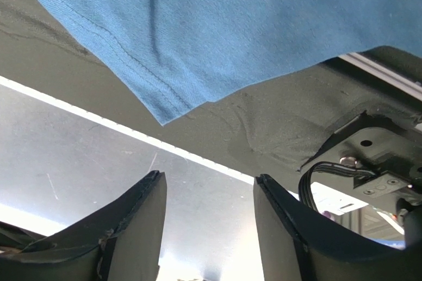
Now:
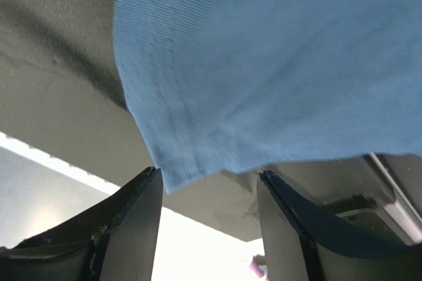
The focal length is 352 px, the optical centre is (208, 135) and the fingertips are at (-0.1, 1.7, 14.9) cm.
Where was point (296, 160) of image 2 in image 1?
[263, 81]
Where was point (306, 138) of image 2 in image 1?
[251, 53]
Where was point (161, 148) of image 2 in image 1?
[134, 83]
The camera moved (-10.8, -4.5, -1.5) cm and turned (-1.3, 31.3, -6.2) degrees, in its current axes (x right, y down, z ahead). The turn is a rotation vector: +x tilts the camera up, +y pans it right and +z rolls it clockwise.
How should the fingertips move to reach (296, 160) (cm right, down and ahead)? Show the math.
Same point in image 1: (263, 81)
Lens distortion: small
With the camera's turn undone = (263, 81) rotated by (1.3, -31.3, 6.2) degrees = (70, 64)
Shift in x = 70 − 296 = -226 px
Pixels from centre = 70 − 208 = -138 px
Depth = (focal length × move right − pixels from centre × move ahead) ÷ shift = (352 × (-10.8) − (-138) × (-1.5)) ÷ (-226) = (-3801.6 − 207) ÷ (-226) = -4008.6 ÷ (-226) = 17.7 cm
Right of the camera = (x − centre x) × depth ÷ focal length = (296 − 208) × 17.7 ÷ 352 = 4.4 cm
Down from the camera = (y − centre y) × depth ÷ focal length = (160 − 135) × 17.7 ÷ 352 = 1.3 cm
From the fingertips = (right, down, depth) − fingertips = (4.4, 1.3, 17.7) − (-0.1, 1.7, 14.9) = (4.5, -0.4, 2.8) cm
Would the fingertips close on that exact spot? no
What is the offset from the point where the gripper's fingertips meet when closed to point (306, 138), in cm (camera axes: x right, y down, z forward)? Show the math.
Same point in image 1: (251, 53)
Lens distortion: small
With the camera's turn undone = (251, 53) rotated by (1.3, -31.3, 6.2) degrees = (59, 32)
Shift in x = 59 − 306 = -247 px
Pixels from centre = 59 − 208 = -149 px
Depth = (focal length × move right − pixels from centre × move ahead) ÷ shift = (352 × (-10.8) − (-149) × (-1.5)) ÷ (-247) = (-3801.6 − 223.5) ÷ (-247) = -4025.1 ÷ (-247) = 16.3 cm
Right of the camera = (x − centre x) × depth ÷ focal length = (306 − 208) × 16.3 ÷ 352 = 4.5 cm
Down from the camera = (y − centre y) × depth ÷ focal length = (138 − 135) × 16.3 ÷ 352 = 0.1 cm
From the fingertips = (right, down, depth) − fingertips = (4.5, 0.1, 16.3) − (-0.1, 1.7, 14.9) = (4.6, -1.6, 1.4) cm
Would the fingertips close on that exact spot? no
